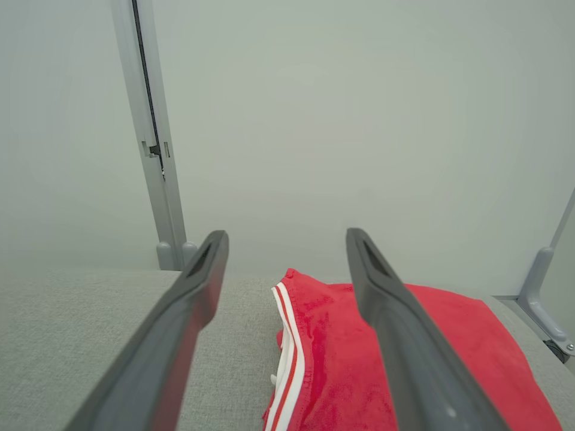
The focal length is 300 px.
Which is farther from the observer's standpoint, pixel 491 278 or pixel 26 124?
pixel 491 278

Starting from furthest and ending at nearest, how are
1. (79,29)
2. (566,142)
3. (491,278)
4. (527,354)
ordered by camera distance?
1. (491,278)
2. (566,142)
3. (79,29)
4. (527,354)

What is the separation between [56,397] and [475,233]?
2.797ft

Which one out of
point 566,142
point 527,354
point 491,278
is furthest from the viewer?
point 491,278

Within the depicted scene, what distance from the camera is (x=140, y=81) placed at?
615 millimetres

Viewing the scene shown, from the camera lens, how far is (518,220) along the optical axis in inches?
29.11

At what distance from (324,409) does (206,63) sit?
62.8cm

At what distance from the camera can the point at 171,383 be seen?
0.07 metres

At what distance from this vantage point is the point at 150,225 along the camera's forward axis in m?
0.76

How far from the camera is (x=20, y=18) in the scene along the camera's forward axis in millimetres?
560

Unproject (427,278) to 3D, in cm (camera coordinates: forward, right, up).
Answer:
(80.4, 37.4, -16.9)

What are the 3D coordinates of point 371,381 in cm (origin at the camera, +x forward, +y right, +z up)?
(21.9, 6.2, -12.3)

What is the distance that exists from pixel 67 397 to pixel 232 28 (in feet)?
2.07

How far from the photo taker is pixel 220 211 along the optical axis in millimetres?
734

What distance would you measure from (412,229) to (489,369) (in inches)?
21.97

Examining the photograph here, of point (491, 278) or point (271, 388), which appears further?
point (491, 278)

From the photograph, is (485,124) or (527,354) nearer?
(527,354)

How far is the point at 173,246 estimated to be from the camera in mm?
783

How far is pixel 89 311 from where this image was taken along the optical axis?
1.164 feet

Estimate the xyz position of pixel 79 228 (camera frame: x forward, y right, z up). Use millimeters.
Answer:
(758, -553, -35)

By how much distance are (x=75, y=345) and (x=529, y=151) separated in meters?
0.90

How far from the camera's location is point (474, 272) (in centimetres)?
79.7

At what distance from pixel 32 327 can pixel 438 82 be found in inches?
31.07
